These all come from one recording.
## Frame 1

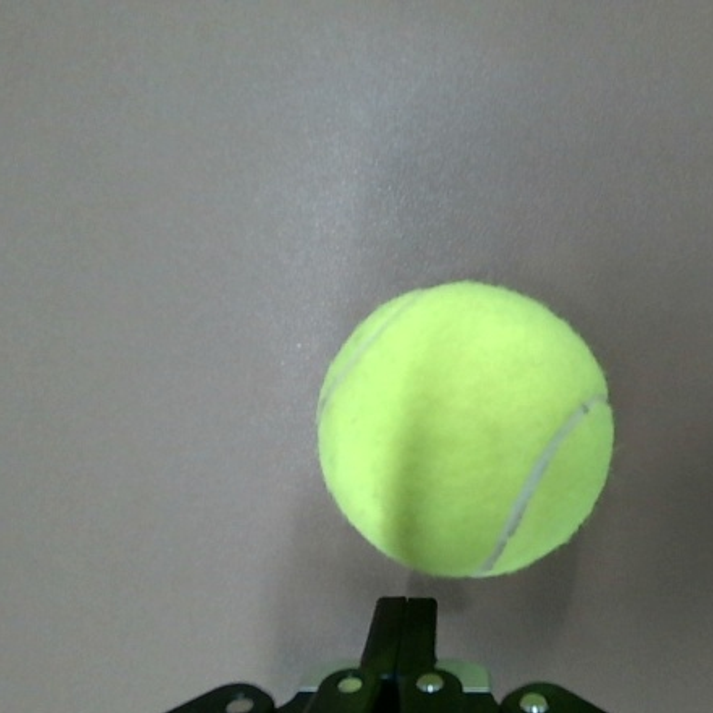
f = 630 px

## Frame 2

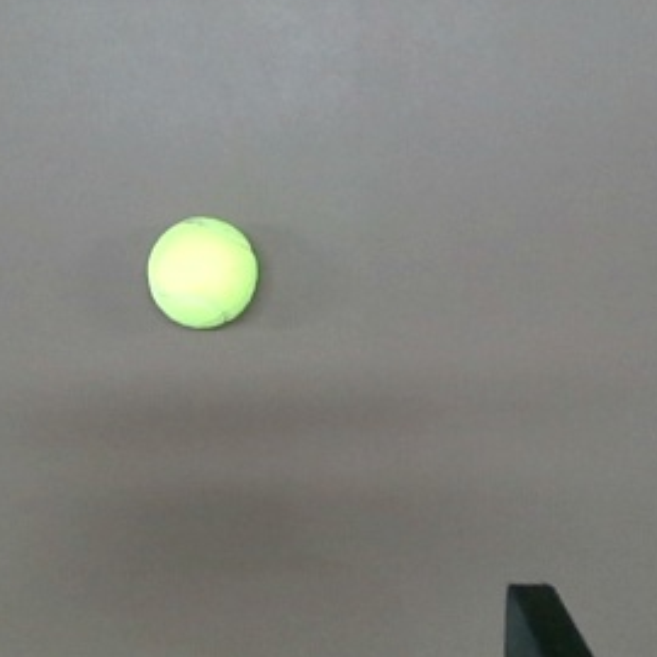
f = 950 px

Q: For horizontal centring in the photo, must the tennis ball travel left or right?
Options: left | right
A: right
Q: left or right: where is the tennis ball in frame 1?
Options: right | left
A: right
